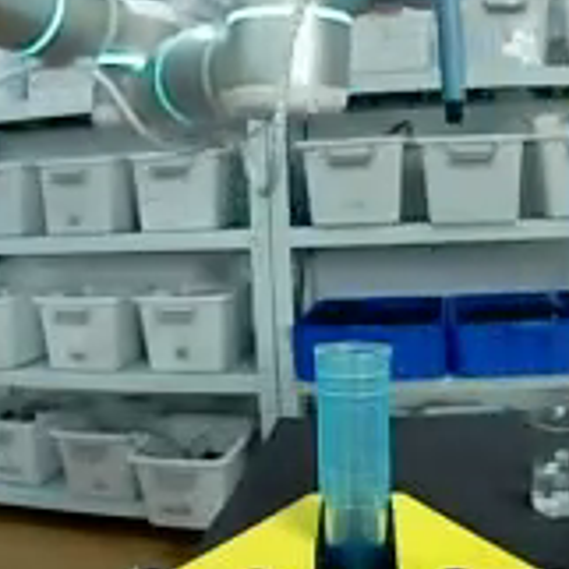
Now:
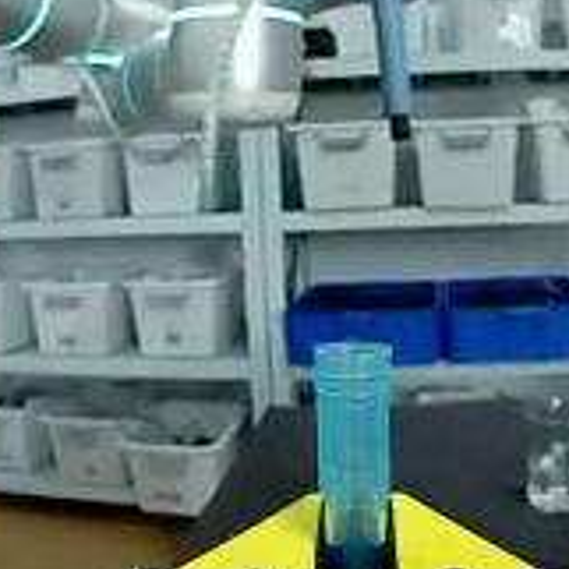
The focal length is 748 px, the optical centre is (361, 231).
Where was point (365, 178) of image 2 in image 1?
[372, 194]
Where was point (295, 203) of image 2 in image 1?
[302, 218]
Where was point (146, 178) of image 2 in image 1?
[155, 194]
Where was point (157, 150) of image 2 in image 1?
[166, 166]
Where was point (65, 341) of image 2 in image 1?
[75, 355]
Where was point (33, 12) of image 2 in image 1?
[47, 20]
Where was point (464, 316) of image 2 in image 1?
[470, 331]
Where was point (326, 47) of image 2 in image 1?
hidden
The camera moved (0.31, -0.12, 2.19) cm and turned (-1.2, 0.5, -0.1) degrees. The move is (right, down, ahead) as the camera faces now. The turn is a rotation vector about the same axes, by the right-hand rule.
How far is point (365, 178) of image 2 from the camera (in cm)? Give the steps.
In image 1: (372, 194)
Lens distortion: small
Corrected for the turn = (372, 194) rotated by (1.2, -0.5, 0.1) degrees = (366, 178)
Disparity in x = 366 − 365 = 1 px, too small to triangulate
Estimated depth ≈ 197.8 cm
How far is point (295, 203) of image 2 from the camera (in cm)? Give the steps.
In image 1: (302, 218)
Lens distortion: small
Corrected for the turn = (302, 218) rotated by (1.2, -0.5, 0.1) degrees = (295, 202)
Disparity in y = 202 − 203 = -1 px, too small to triangulate
Estimated depth ≈ 209.7 cm
